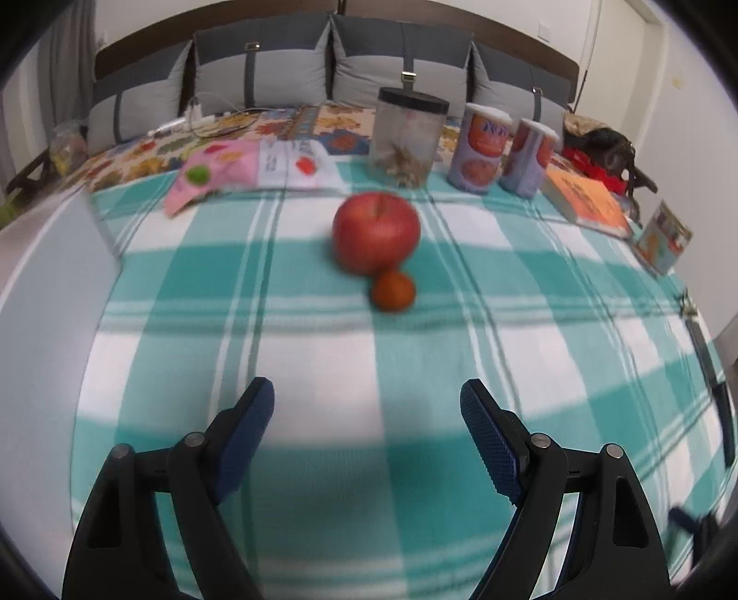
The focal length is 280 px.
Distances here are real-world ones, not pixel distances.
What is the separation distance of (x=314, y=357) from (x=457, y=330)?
10.3 cm

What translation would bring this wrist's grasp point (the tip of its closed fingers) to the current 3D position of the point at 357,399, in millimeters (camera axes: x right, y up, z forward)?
(-4, -21, 32)

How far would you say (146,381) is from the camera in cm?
14.8

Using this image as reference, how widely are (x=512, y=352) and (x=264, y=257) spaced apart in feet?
0.702

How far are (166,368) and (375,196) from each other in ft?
0.643

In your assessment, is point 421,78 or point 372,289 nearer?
point 372,289

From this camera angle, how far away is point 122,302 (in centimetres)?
18.4

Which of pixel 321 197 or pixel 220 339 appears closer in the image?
pixel 220 339

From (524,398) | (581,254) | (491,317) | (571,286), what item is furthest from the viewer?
(581,254)

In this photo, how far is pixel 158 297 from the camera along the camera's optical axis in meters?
0.192

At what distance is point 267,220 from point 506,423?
0.866 ft

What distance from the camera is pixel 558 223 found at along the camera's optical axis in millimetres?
335

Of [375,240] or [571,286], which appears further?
[571,286]

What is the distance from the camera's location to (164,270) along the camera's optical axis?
21.1 cm

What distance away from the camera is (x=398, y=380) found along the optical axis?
173 millimetres

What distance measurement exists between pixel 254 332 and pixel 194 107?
3.247 feet

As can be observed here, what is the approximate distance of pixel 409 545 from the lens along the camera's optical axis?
0.109m

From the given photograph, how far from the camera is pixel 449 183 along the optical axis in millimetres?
355

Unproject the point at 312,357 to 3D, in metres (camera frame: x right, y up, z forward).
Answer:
(-0.034, -0.033, 0.177)

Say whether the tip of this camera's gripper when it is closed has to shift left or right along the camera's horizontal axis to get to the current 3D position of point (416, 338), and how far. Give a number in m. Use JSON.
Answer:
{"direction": "right", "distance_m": 0.036}

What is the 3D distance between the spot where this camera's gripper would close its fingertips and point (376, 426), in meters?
0.042

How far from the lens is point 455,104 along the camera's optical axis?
92.1cm

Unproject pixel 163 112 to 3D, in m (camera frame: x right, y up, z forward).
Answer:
(-0.801, 0.765, 0.714)

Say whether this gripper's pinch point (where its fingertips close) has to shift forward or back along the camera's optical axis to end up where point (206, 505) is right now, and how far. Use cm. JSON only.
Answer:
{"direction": "back", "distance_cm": 8.5}

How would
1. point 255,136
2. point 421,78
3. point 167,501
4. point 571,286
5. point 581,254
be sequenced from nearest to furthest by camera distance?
point 167,501
point 571,286
point 581,254
point 255,136
point 421,78

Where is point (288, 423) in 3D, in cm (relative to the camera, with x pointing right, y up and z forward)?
(-4.4, -6.7, 14.9)

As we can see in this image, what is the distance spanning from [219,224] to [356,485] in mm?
262
